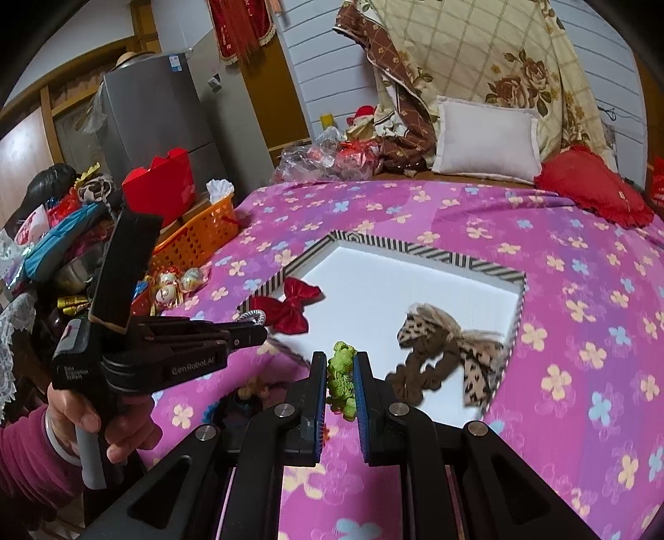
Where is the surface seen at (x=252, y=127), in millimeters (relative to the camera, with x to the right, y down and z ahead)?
(-515, -1053, 1299)

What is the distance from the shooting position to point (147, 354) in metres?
0.112

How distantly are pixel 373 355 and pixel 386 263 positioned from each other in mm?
172

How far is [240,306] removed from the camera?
34.9 cm

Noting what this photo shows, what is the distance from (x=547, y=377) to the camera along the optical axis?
188 millimetres

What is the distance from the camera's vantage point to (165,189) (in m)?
0.484

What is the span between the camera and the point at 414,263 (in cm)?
37.5

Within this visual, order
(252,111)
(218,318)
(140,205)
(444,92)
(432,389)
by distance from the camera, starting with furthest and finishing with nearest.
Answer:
(252,111) → (444,92) → (140,205) → (218,318) → (432,389)

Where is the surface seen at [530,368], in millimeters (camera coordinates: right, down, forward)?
(208, 77, 204)

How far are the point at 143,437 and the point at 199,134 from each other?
1592 mm

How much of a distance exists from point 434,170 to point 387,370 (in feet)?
2.647

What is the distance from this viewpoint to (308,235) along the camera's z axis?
1.797 feet

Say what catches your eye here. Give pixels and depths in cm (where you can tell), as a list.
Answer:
- striped-rim white tray (423,251): 35.0 cm
- red velvet bow (293,309): 34.7 cm
- leopard-print bow scrunchie (448,353): 22.3 cm
- coiled multicoloured hair tie (341,382)

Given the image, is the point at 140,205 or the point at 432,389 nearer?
the point at 432,389

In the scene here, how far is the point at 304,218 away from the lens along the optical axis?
2.078 feet

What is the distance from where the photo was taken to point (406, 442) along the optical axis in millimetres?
62

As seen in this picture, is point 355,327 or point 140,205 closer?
point 355,327

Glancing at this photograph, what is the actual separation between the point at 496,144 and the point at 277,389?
95.5 centimetres
